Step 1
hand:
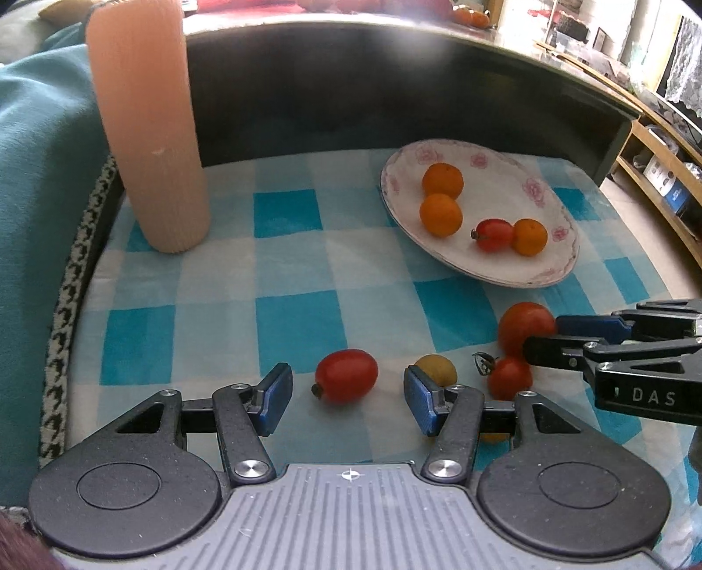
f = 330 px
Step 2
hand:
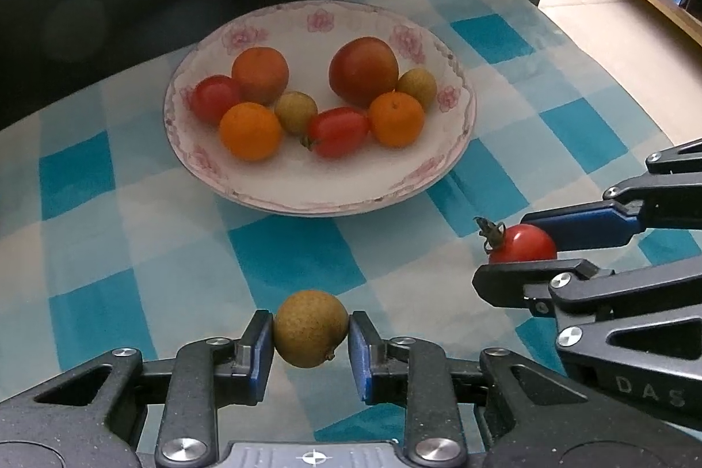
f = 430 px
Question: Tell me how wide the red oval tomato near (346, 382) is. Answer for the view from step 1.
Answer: 3.3 centimeters

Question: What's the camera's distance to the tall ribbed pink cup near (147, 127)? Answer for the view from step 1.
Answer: 13.9 centimeters

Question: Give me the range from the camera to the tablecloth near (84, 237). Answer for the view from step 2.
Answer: 22.5 centimeters

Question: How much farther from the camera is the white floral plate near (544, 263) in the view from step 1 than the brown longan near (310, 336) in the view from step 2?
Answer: 9.7 centimeters

